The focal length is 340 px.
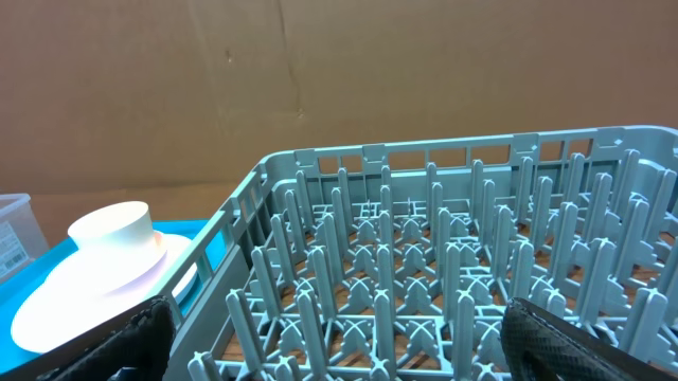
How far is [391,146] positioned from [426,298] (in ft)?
0.674

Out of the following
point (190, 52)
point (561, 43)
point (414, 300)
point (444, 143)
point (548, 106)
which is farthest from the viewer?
point (190, 52)

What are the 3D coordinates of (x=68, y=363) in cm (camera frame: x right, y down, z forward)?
(-4.7, 3.1, 6.0)

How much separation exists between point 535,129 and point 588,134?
0.184 m

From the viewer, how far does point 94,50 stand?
1.930 feet

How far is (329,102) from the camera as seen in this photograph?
1.859 feet

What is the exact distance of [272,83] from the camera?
56.6cm

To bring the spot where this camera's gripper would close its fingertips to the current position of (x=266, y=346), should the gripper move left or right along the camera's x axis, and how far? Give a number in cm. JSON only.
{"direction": "left", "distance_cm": 6.0}

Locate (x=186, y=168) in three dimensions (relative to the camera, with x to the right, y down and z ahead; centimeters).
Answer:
(-29.1, -4.0, 66.9)

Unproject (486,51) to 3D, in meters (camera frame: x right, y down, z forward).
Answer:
(0.220, -0.201, 0.499)

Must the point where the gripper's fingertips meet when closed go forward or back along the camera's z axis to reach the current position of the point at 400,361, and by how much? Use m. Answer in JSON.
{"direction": "forward", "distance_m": 0.168}

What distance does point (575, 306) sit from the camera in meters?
0.279

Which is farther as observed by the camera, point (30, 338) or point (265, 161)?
point (265, 161)

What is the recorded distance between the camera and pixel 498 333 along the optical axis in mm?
249

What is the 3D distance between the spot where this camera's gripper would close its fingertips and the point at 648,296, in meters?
0.203

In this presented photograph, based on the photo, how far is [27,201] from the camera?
1.463ft

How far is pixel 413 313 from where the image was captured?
31.0 centimetres

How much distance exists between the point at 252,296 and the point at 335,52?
37.8 centimetres

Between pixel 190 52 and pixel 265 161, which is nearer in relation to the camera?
pixel 265 161

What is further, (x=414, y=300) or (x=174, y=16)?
(x=174, y=16)

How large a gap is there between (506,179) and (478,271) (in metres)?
0.142

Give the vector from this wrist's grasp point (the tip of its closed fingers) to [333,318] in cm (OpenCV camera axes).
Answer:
(-0.2, 8.2, 21.7)

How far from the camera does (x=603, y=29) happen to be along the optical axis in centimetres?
46.7

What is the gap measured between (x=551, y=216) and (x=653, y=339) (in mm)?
188

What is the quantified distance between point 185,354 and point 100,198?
1.905 ft

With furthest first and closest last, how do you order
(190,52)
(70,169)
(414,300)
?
(70,169) → (190,52) → (414,300)

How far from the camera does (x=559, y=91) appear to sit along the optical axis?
1.664 ft
